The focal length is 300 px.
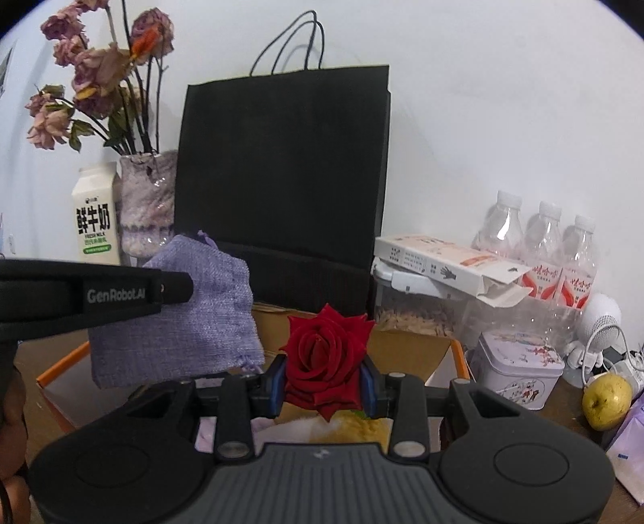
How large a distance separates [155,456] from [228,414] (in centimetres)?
2.5

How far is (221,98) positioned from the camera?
277 millimetres

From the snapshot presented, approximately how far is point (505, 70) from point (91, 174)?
1.994ft

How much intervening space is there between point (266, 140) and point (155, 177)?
0.168 metres

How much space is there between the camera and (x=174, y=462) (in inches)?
1.88

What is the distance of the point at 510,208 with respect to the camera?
0.993 ft

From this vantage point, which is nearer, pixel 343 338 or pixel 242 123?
pixel 343 338

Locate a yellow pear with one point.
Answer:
(606,401)

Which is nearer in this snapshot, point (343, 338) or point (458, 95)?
point (343, 338)

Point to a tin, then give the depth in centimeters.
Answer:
(519, 369), 25.7 centimeters

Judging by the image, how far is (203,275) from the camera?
7.90 inches

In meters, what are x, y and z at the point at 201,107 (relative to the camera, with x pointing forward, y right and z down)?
(0.286, -0.143, -0.218)

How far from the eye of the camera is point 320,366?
128mm

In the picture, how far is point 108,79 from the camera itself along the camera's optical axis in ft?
0.703

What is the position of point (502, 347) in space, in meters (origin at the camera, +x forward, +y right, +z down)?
(0.287, 0.202, 0.063)

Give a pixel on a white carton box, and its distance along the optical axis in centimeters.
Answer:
[447, 265], 25.9 centimeters

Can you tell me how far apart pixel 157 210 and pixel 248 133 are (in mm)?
166

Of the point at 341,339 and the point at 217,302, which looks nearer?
the point at 341,339

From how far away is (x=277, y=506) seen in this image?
0.133 feet

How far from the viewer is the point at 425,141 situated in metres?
0.332
